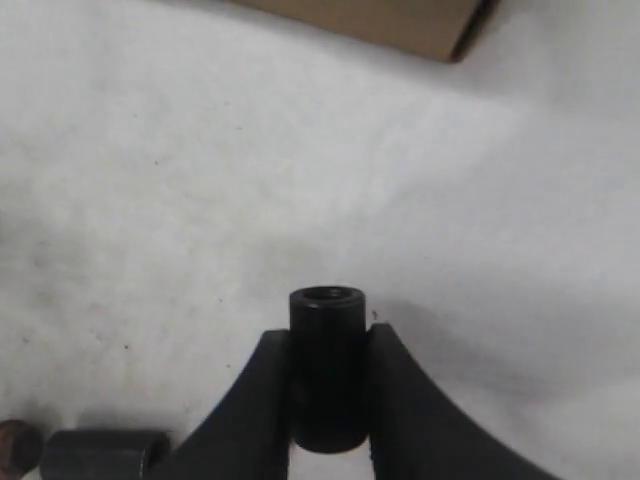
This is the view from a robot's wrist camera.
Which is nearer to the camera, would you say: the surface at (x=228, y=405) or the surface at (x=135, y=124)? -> The surface at (x=228, y=405).
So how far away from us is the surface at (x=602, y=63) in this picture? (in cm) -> 14.6 cm.
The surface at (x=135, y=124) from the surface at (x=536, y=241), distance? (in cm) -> 13.4 cm.
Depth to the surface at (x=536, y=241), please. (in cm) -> 15.4 cm.
